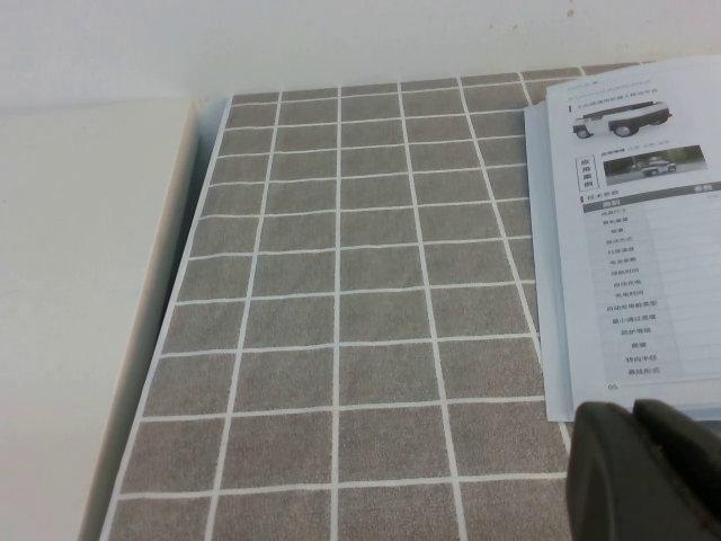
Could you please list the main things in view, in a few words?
Printed pages, gridded grey-brown surface, white panels, dark gripper part

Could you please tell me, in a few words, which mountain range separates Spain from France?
The Pyrenees

Determine the distance from the booklet located at [630, 202] to the surface at [714, 50]. No need to be exact. Say it as you would aloud.
twenty-nine centimetres

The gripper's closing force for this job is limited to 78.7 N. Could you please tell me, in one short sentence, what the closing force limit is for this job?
The closing force limit is 78.7 N.

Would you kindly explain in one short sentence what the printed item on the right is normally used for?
It is normally used for reading information about a product.

nearer the camera? the surface at [18, 99] or the booklet located at [630, 202]
the booklet located at [630, 202]

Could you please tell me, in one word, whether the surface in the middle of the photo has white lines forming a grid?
Yes

